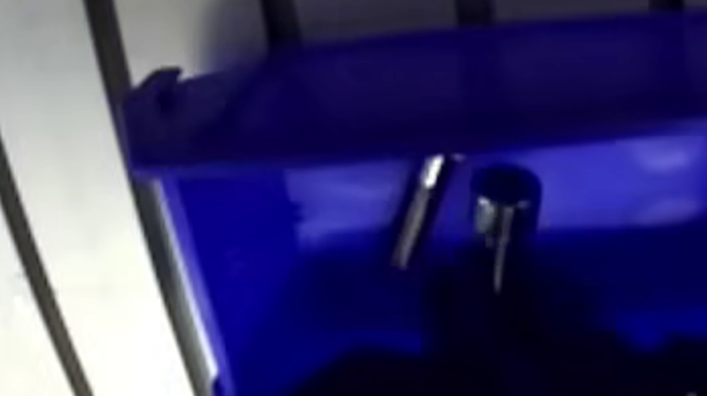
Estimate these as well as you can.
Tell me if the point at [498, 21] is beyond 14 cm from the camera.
yes
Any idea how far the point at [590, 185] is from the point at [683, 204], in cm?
It comes to 2.9 cm.
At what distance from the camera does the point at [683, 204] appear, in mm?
The depth is 207 mm.
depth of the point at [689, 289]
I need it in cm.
That's 21.1 cm.
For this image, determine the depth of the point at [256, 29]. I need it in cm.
Its depth is about 20.1 cm.
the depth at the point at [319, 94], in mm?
Roughly 161 mm.
